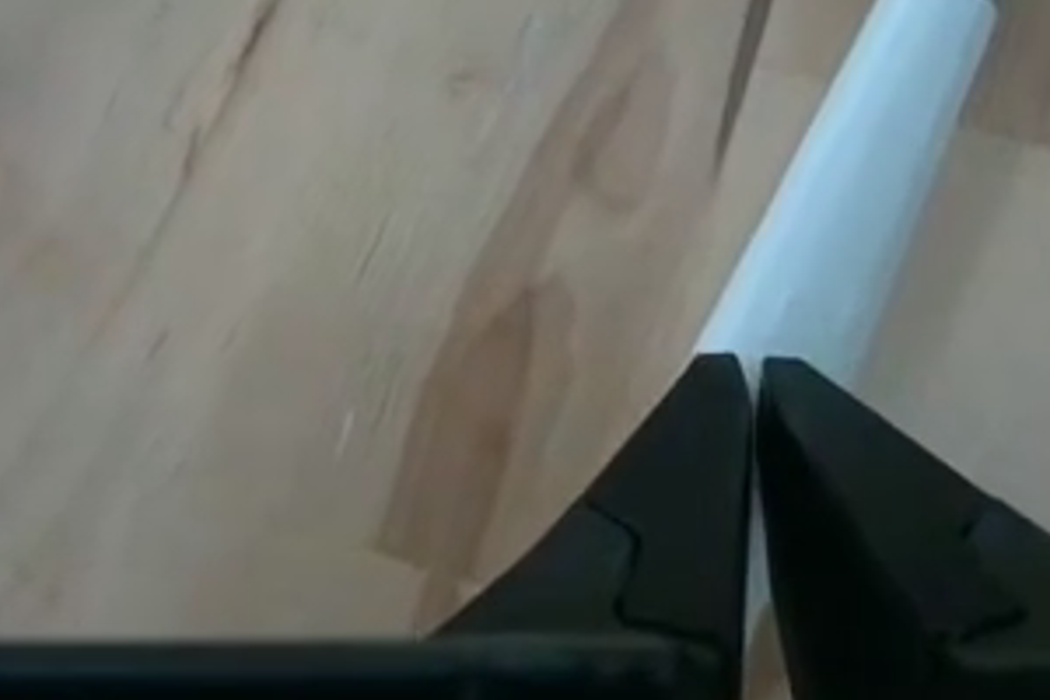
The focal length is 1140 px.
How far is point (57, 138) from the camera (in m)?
0.127
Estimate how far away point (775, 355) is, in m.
0.115
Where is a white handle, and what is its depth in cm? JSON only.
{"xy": [817, 278], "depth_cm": 11.7}
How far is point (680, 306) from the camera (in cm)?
12.3
